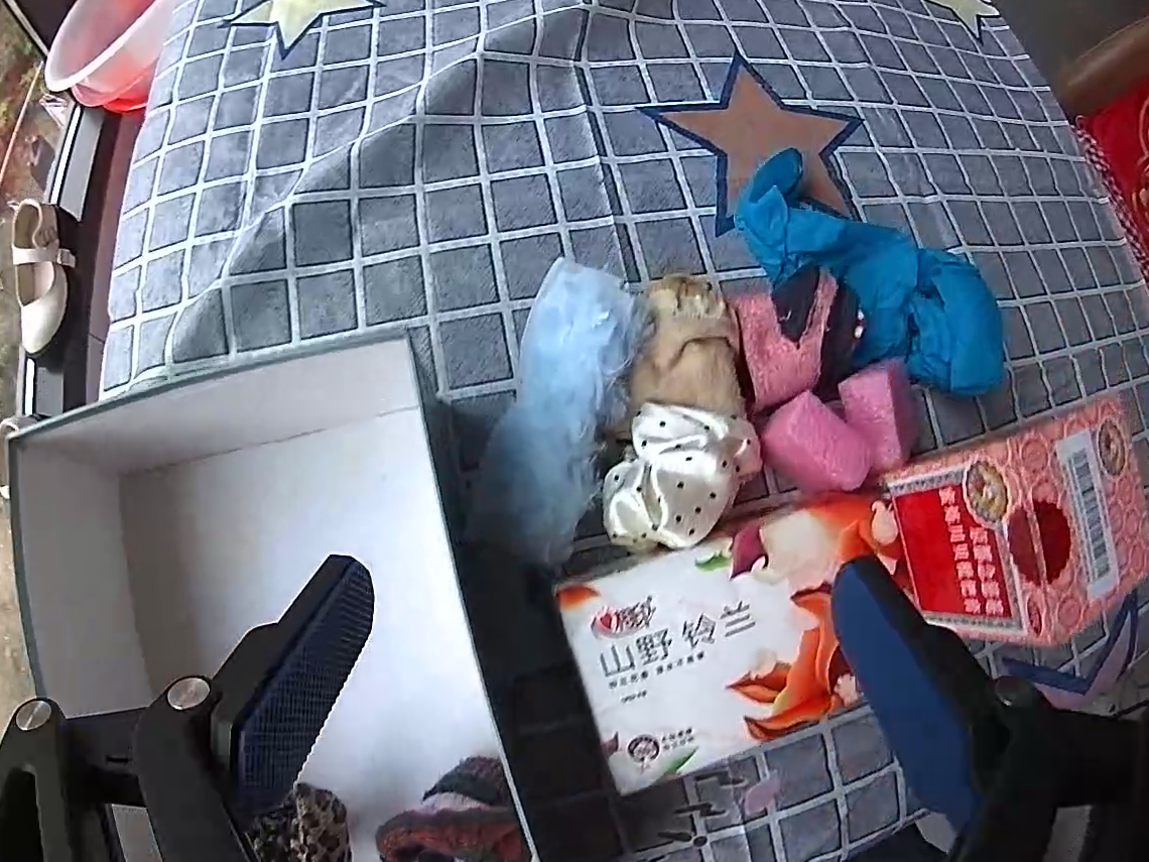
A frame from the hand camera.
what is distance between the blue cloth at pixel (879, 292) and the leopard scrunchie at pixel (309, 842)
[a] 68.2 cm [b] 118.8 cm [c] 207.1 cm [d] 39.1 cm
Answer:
[d] 39.1 cm
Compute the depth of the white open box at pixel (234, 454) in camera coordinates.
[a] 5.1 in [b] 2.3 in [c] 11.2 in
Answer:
[c] 11.2 in
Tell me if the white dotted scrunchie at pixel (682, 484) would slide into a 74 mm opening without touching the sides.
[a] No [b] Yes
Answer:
[b] Yes
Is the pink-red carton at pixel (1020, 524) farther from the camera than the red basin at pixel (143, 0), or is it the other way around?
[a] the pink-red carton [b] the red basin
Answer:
[b] the red basin
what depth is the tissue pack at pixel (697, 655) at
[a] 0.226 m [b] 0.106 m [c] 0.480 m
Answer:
[a] 0.226 m
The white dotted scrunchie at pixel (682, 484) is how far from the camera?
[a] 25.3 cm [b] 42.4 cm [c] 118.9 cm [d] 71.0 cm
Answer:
[a] 25.3 cm
